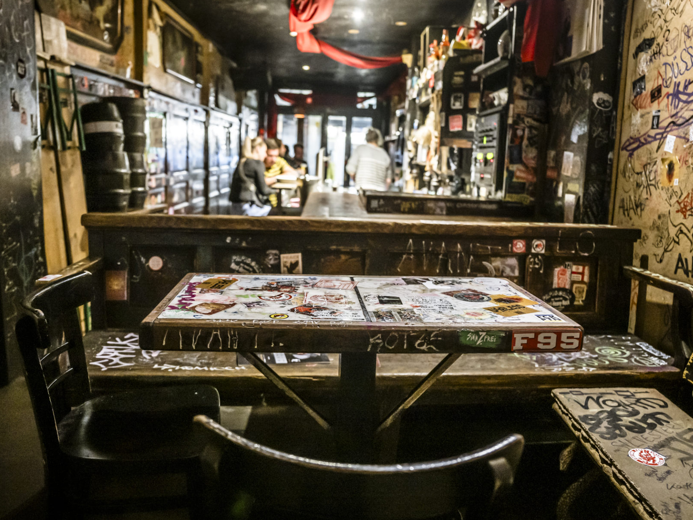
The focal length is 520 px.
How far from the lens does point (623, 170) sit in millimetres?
3255

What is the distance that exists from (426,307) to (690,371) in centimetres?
118

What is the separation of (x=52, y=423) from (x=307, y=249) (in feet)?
4.91

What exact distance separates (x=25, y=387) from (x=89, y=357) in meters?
1.02

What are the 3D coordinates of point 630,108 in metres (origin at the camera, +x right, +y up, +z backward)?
(1.72, 0.92, -3.17)

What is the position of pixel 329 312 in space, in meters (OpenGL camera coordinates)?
(-0.05, -0.16, -1.63)

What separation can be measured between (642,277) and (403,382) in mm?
1427

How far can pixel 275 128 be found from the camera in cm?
1510

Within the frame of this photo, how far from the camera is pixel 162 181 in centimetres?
701

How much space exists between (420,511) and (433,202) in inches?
134

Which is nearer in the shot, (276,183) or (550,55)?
(550,55)

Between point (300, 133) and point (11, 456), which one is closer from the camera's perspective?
point (11, 456)

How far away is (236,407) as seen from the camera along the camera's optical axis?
275cm

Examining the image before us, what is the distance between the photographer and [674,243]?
2.73 meters

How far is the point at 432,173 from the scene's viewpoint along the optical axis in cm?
648

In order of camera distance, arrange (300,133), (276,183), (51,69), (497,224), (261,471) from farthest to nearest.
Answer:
(300,133), (276,183), (51,69), (497,224), (261,471)

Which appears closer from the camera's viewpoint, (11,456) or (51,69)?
(11,456)

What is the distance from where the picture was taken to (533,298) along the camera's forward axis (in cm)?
191

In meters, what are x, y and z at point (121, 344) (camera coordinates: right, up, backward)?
(-1.07, -0.40, -2.49)

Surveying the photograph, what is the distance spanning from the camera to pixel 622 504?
6.58ft

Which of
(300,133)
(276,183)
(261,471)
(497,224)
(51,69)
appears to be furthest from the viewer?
(300,133)

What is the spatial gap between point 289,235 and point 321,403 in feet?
2.88

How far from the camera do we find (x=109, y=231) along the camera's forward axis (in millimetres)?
2684
